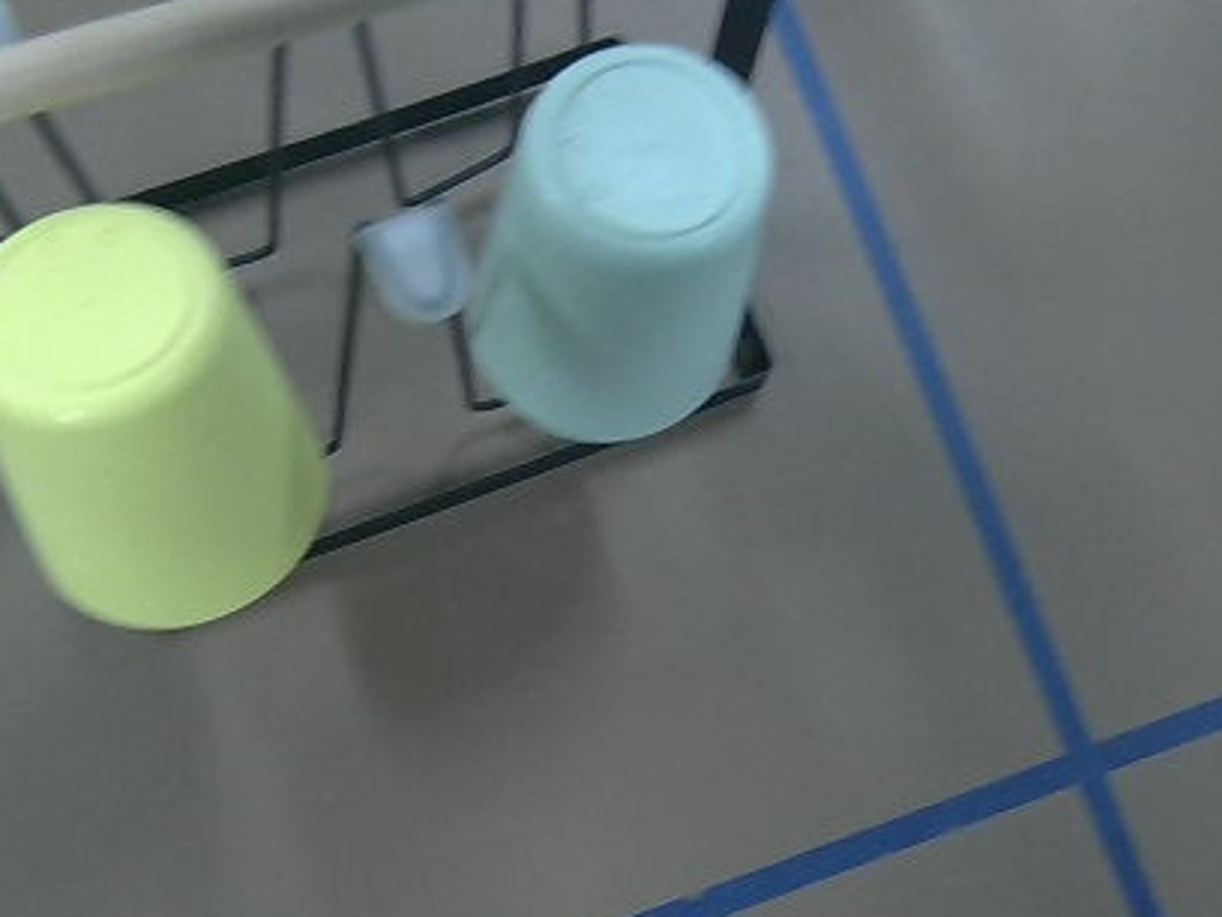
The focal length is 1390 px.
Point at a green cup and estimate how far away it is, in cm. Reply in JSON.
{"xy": [630, 235], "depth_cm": 30.8}
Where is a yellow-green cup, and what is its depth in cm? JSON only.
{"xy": [136, 415], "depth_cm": 29.4}
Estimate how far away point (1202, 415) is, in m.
0.494
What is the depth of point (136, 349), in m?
0.294
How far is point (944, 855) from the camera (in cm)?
45.3
